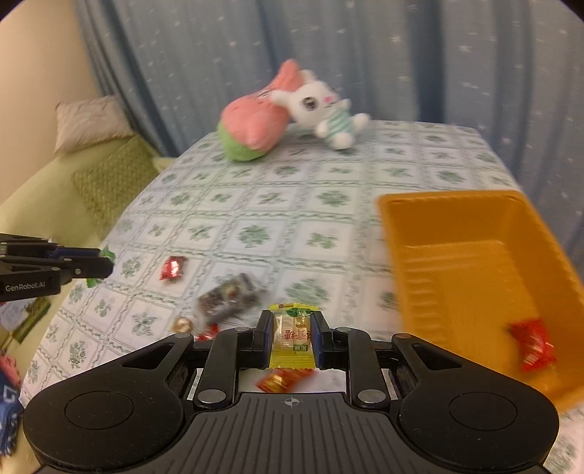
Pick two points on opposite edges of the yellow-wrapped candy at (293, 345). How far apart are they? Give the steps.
Physical size ~ 3.2 cm
Opposite edges: (293, 303), (293, 369)
Apparent size = 369 - 303 = 66 px
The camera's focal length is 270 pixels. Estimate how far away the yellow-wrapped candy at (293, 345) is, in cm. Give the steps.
Distance = focal length * physical size / apparent size = 270 * 3.2 / 66 = 13.1 cm
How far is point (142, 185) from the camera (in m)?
1.15
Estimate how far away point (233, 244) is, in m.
0.39
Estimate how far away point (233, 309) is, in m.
0.29
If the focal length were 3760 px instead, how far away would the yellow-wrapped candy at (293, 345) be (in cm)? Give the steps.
Distance = focal length * physical size / apparent size = 3760 * 3.2 / 66 = 182.3 cm
